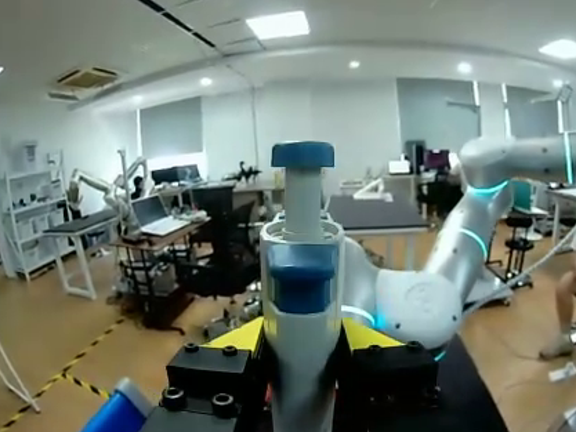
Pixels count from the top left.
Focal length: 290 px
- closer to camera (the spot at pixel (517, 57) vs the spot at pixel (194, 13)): spot at pixel (194, 13)
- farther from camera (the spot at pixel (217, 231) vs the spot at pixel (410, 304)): spot at pixel (217, 231)
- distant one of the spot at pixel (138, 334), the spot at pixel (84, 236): spot at pixel (84, 236)
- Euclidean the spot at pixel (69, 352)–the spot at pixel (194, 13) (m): 3.04
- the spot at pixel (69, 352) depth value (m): 1.61
